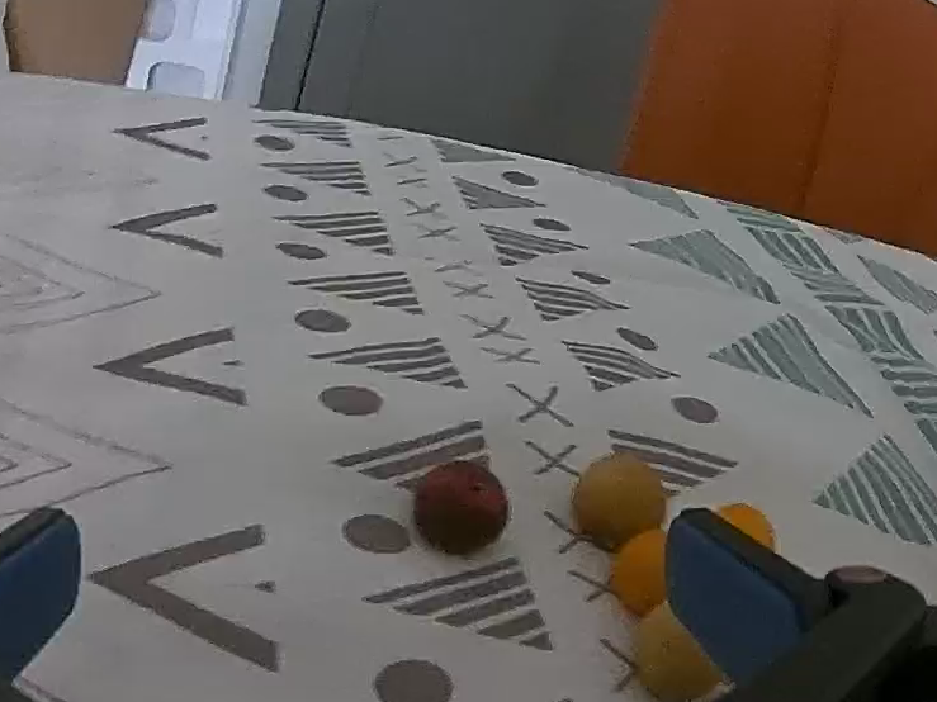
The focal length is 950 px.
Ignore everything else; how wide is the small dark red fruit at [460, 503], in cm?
2.5 centimeters

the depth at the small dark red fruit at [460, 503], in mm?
242 millimeters

